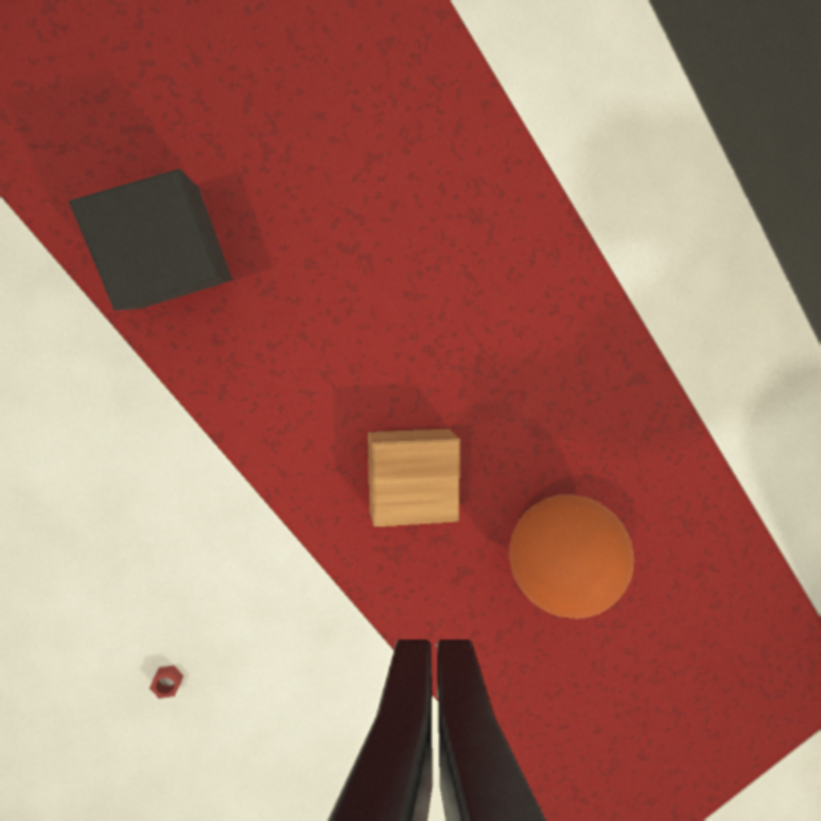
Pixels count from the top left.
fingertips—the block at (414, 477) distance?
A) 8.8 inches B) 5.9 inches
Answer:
B)
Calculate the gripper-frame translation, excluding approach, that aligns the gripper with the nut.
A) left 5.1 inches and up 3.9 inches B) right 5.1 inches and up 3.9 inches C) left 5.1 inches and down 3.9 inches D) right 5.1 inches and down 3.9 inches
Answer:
C)
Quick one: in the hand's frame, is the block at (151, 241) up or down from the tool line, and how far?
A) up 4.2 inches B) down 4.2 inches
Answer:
A)
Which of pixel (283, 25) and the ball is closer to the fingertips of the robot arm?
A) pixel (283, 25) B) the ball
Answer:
B)
